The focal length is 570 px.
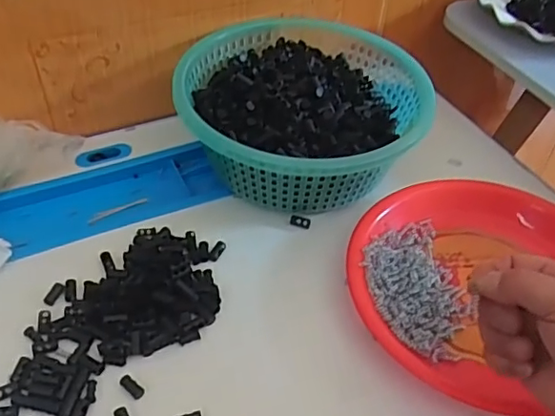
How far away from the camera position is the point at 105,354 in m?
0.429

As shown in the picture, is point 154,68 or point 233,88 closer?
point 233,88

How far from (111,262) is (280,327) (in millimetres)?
160

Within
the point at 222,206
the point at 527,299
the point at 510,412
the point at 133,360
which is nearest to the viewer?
the point at 527,299

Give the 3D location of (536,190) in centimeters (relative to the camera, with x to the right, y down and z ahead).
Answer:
(27.7, -1.9, 61.0)

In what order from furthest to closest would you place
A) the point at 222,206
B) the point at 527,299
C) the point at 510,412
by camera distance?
the point at 222,206
the point at 510,412
the point at 527,299

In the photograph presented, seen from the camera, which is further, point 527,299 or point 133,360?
point 133,360

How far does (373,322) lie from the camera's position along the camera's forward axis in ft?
1.441

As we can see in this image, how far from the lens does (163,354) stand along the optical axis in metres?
0.435

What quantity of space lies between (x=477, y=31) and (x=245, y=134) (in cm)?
37.0

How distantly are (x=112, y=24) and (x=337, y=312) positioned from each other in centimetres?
36.7

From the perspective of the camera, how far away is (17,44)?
54.9cm

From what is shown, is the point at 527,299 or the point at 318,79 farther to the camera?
the point at 318,79

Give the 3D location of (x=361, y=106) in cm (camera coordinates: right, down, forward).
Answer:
(8.8, -10.5, 59.3)

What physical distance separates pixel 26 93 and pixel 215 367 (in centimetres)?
35.1

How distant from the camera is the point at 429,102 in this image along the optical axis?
54.9cm

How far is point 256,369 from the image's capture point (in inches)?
16.89

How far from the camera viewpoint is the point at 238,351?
440mm

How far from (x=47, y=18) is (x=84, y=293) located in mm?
270

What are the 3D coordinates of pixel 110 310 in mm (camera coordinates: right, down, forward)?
(-130, 80, 444)

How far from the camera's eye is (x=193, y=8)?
0.609 meters

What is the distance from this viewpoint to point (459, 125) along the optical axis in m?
0.665

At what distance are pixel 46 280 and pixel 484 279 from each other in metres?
0.347
